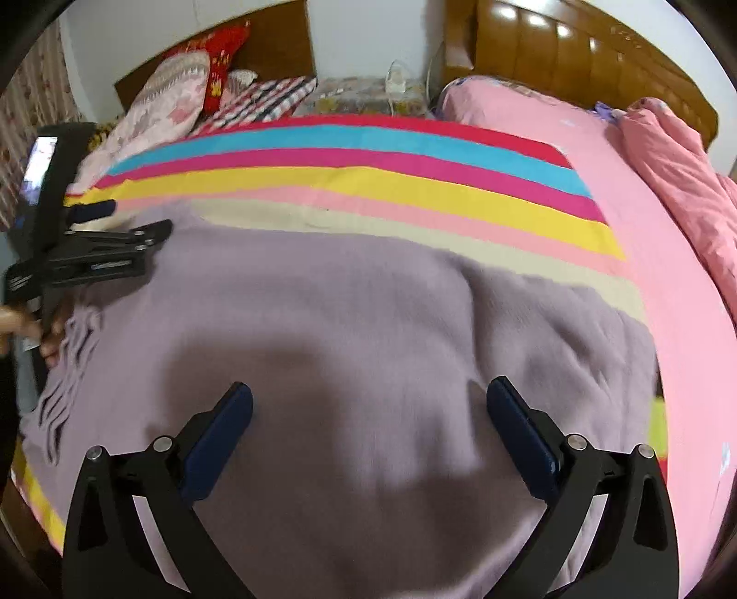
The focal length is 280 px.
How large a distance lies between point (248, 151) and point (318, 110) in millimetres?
806

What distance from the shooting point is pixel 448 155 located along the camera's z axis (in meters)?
0.243

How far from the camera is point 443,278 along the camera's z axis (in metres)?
0.151

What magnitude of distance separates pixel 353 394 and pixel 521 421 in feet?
0.243

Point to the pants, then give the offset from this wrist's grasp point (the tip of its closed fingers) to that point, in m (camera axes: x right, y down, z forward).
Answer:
(344, 299), offset (-0.016, -0.040, 0.024)

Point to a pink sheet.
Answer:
(621, 193)

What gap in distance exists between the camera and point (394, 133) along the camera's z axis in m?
0.273

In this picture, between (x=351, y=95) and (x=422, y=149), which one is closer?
(x=422, y=149)

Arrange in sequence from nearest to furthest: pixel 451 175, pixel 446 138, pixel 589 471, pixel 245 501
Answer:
pixel 589 471 < pixel 245 501 < pixel 451 175 < pixel 446 138

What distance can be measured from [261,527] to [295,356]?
0.288ft

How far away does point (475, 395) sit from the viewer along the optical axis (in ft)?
0.382

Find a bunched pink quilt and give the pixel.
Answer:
(681,184)

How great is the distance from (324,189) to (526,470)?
227mm

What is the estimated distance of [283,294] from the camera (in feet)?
0.518

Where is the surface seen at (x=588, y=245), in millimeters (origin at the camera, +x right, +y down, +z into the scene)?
(184, -51, 186)

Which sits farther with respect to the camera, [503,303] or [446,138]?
[446,138]

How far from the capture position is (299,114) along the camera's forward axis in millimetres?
864

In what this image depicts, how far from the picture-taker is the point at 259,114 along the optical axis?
0.788 metres

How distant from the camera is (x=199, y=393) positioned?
128mm

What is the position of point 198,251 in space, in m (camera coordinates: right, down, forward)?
(-0.128, -0.040, 0.181)
